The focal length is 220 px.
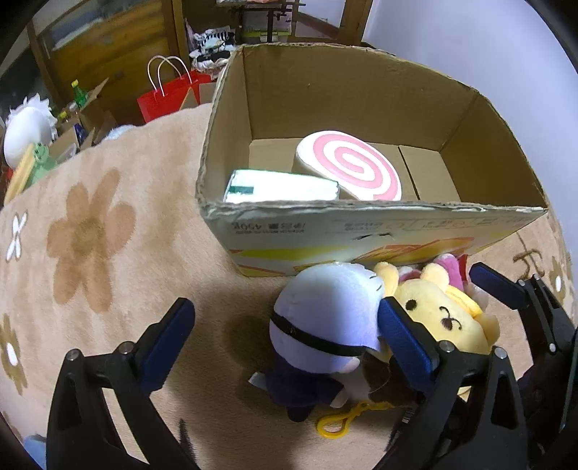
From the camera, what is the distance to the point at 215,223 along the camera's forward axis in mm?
71

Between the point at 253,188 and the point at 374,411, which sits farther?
the point at 374,411

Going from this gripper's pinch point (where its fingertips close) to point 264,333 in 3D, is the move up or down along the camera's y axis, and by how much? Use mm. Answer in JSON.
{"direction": "down", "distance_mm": 35}

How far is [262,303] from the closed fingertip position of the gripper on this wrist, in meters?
0.035

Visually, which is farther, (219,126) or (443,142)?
(443,142)

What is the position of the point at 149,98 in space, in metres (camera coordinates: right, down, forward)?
(-0.414, -0.413, 0.482)

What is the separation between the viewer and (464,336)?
7.7 cm

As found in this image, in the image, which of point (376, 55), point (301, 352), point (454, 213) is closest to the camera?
point (454, 213)

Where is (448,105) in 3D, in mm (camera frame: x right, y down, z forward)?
(167, -135, 153)

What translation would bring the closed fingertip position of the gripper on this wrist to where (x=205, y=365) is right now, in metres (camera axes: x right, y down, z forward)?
(-0.058, 0.059, 0.004)

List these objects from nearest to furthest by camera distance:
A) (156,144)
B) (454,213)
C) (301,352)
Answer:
(454,213) → (301,352) → (156,144)

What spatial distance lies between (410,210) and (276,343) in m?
0.093

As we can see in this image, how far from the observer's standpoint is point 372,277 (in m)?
0.119

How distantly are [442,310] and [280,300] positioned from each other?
0.293ft

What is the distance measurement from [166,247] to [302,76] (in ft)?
0.580

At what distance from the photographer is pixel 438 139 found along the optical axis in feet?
0.666

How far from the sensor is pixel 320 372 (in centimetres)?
9.8

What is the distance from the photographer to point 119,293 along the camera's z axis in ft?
0.473

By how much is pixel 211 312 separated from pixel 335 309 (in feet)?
0.308

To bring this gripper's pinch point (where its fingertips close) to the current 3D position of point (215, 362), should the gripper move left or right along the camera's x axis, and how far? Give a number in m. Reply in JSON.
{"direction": "left", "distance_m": 0.051}

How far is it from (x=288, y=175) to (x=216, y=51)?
106.1 centimetres

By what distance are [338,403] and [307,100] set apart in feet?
0.739

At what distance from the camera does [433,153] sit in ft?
0.725

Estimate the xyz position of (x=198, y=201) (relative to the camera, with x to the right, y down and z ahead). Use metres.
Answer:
(-0.027, -0.011, 0.066)

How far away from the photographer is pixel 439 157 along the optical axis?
0.219 metres

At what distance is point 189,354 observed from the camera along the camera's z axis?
0.136m

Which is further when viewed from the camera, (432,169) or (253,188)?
(432,169)
